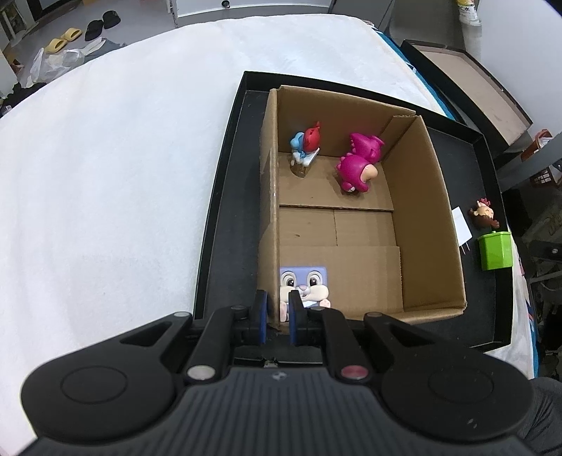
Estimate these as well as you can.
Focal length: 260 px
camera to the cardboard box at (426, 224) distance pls The cardboard box at (426, 224) sits about 22.1 centimeters away.
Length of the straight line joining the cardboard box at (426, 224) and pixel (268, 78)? approx 27.4 centimeters
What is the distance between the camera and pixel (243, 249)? It's 26.1 centimeters away.
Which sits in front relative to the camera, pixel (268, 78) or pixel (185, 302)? Pixel (185, 302), it seems.
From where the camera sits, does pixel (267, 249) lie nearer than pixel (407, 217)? Yes.
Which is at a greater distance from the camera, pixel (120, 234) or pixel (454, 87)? Pixel (454, 87) lies farther out.
